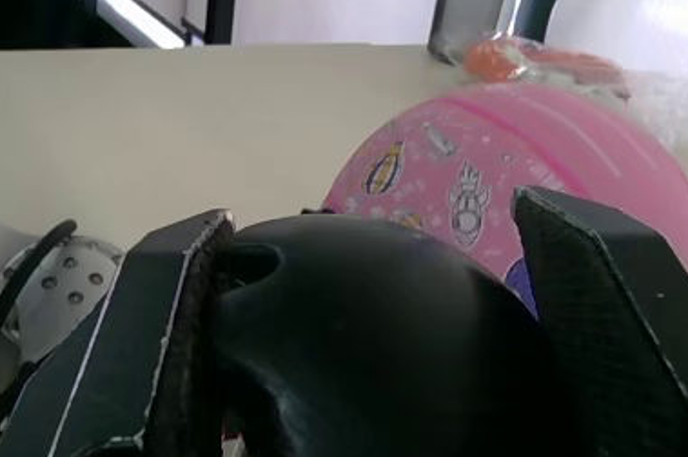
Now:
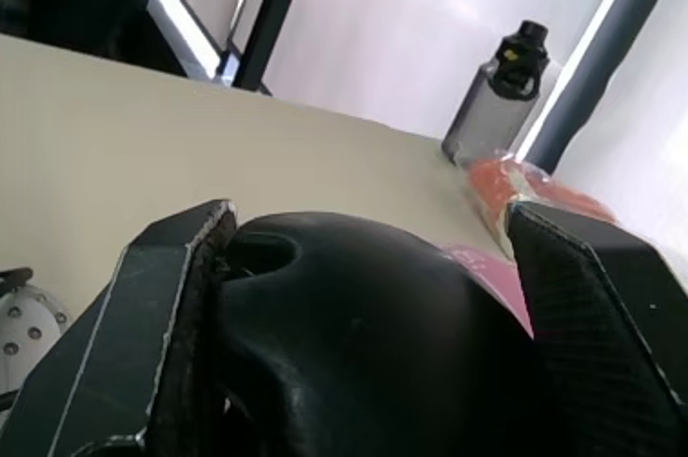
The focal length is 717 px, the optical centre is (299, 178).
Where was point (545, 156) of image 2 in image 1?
[533, 25]
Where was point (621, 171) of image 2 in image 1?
[610, 24]
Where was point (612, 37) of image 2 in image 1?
out of view
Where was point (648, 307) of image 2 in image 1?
on the gripper
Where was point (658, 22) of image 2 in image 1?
out of view
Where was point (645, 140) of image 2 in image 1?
out of view
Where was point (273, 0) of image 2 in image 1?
out of view
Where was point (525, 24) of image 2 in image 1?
out of view
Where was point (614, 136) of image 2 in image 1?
out of view
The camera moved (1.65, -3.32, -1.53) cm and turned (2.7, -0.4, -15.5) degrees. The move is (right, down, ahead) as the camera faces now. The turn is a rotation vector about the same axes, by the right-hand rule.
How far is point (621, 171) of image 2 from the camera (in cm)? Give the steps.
Match in image 1: (610, 24)
Lens distortion: small
With the camera's turn undone = (610, 24) rotated by (-2.7, 0.4, 15.5) degrees = (639, 147)
Disparity in y = 147 − 171 = -24 px
Pixels from centre = 147 − 178 = -31 px
Depth = (focal length × move down − pixels from centre × move ahead) ÷ disparity = (717 × (-3.32) − (-31) × (-1.53)) ÷ (-24) = (-2380.44 − 47.43) ÷ (-24) = -2427.87 ÷ (-24) = 101.2 cm
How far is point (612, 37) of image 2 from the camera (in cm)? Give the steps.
Match in image 1: out of view, so can't triangulate
Depth by eye ≈ 103.3 cm
